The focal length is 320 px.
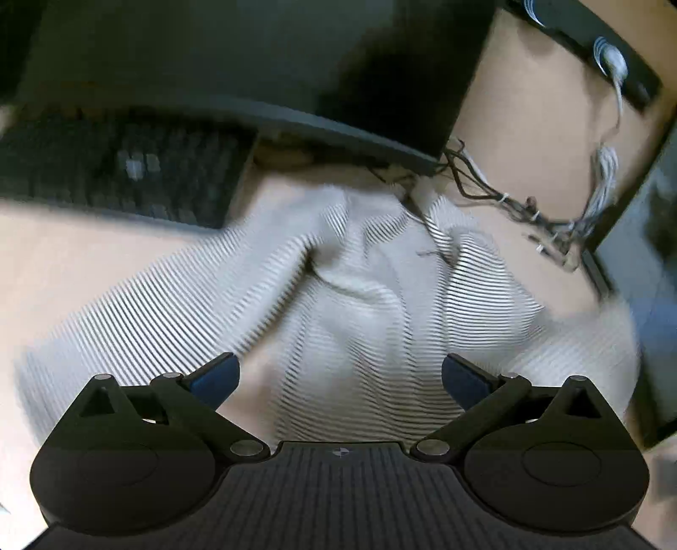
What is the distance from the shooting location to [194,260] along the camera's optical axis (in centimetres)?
23.8

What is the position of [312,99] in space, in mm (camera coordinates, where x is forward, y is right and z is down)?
(226, -27, -141)

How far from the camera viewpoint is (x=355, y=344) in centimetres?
20.7

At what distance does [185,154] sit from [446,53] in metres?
0.250

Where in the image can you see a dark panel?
(648, 254)

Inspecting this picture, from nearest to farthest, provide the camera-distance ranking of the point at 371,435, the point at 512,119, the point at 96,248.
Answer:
the point at 371,435, the point at 96,248, the point at 512,119

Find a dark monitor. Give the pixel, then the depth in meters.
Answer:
(262, 68), 0.208 meters

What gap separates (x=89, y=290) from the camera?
0.197 metres

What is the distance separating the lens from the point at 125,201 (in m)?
0.232

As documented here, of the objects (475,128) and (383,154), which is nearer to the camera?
(383,154)

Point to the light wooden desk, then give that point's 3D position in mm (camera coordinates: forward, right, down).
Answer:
[85,254], at (220, -242, -20)

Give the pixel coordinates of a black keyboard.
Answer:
[127, 169]

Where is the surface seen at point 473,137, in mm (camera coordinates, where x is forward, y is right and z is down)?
(430, 197, -214)

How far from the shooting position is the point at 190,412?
0.233 feet

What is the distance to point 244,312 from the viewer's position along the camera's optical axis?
0.208 metres

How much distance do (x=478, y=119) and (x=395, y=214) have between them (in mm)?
240

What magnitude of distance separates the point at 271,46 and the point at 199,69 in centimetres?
6.5

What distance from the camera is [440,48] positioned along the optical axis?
0.191 meters

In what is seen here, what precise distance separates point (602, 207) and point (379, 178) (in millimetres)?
379

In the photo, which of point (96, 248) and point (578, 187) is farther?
point (578, 187)

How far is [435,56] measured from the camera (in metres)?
0.196
